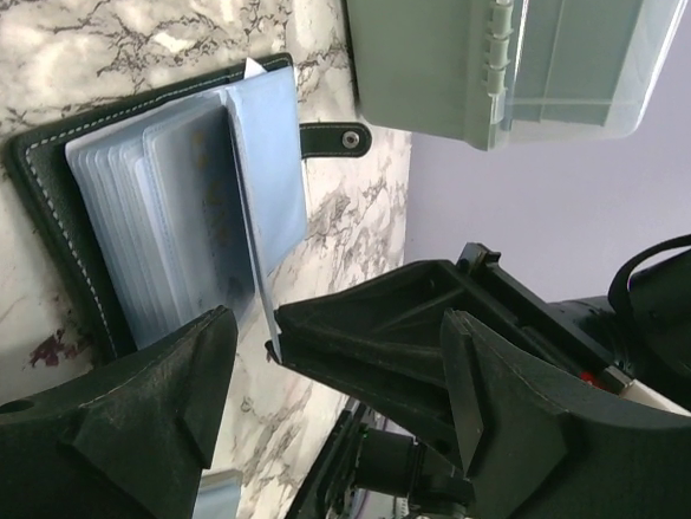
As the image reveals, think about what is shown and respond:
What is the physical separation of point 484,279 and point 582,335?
0.156 feet

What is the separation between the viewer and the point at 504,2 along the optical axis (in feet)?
0.88

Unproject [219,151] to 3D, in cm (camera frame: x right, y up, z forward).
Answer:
(-4.5, 3.9, 16.8)

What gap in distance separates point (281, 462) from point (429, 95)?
28.3 cm

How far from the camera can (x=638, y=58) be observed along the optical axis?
0.29m

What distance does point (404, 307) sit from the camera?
0.20 metres

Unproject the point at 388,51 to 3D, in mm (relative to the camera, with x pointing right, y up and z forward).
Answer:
(31, 150, 333)

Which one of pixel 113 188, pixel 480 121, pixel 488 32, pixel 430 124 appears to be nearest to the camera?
pixel 113 188

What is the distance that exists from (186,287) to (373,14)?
0.25 metres

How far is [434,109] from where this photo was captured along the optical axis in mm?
350

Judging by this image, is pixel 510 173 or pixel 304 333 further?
pixel 510 173

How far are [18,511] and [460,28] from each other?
32.0cm

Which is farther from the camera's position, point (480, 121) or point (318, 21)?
point (480, 121)

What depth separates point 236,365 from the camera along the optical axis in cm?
23.8

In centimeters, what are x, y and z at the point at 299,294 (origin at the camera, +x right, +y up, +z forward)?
(-3.1, -2.4, 31.1)

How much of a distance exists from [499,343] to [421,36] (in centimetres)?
26.7

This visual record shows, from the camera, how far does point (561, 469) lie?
0.06 m

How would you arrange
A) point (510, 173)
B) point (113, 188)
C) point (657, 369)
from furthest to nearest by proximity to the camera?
point (510, 173) → point (657, 369) → point (113, 188)

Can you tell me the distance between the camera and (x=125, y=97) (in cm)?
14.7

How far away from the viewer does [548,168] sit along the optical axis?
0.65 m

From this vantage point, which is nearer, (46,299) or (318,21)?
(46,299)

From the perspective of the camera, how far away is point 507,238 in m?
0.69
